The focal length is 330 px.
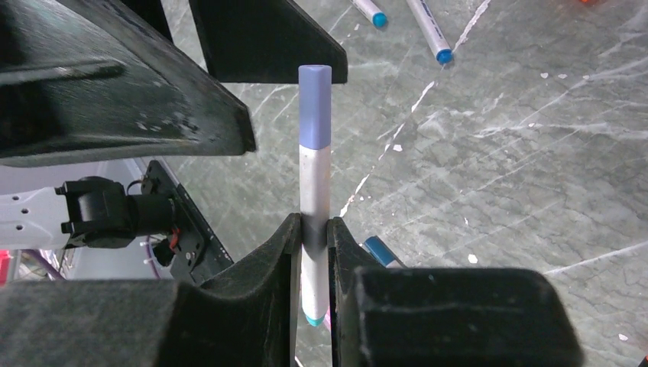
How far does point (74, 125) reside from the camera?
101mm

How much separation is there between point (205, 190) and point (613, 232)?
453mm

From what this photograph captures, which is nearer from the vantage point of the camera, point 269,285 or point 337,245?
point 269,285

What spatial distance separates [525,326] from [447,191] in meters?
0.26

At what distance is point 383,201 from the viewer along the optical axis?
31.0cm

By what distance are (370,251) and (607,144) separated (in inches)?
7.56

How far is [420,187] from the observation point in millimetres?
288

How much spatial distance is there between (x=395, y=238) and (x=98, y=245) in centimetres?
37.1

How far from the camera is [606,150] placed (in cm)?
21.3

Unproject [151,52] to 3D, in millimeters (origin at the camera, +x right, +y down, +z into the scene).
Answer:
(-43, -32, 80)

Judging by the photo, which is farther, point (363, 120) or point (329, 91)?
point (363, 120)

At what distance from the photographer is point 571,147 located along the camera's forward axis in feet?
0.74

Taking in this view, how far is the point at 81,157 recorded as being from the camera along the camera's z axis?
0.10 meters

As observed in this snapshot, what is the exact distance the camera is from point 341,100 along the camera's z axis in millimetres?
336

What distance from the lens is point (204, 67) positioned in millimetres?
476

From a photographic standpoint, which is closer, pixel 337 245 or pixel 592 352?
pixel 337 245

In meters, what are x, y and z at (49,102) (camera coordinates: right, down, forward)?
(-0.085, -0.024, 0.099)

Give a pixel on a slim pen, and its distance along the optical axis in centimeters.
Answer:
(315, 183), 13.3 centimeters
